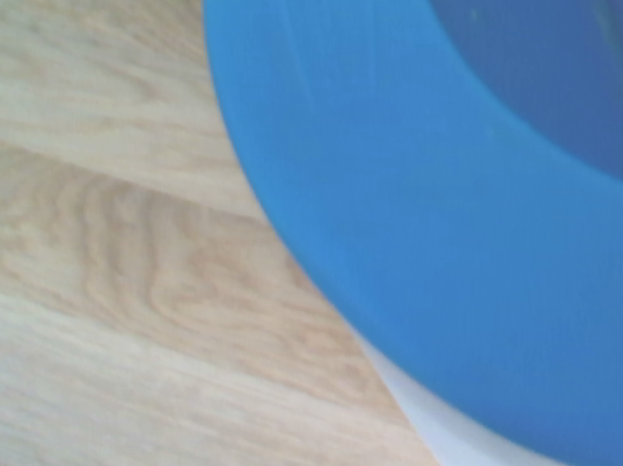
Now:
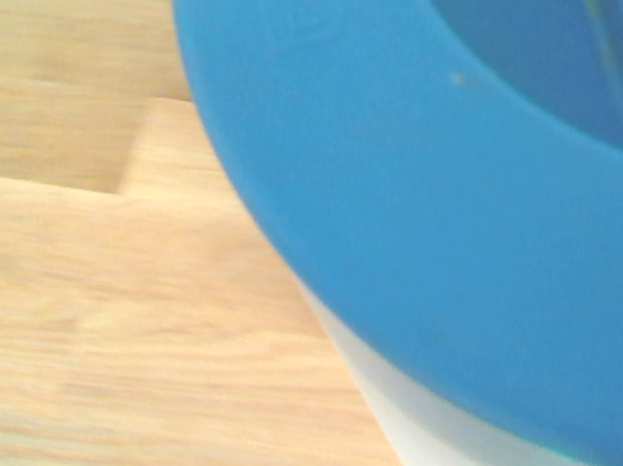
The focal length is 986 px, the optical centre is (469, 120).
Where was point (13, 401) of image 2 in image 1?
out of view
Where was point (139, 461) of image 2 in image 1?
out of view
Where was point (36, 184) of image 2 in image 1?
out of view
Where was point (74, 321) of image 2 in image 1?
out of view
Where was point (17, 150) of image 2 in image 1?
out of view
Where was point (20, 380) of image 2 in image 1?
out of view
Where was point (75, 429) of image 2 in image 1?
out of view
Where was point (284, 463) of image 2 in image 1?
out of view
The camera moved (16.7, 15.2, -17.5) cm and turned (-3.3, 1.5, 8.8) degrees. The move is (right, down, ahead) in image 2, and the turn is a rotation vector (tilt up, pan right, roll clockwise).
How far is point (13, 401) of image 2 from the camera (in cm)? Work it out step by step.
Match in image 1: out of view, so can't triangulate
Depth by eye: about 43.1 cm
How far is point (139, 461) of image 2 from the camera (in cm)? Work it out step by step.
Match in image 1: out of view, so can't triangulate
Depth by eye: about 42.0 cm
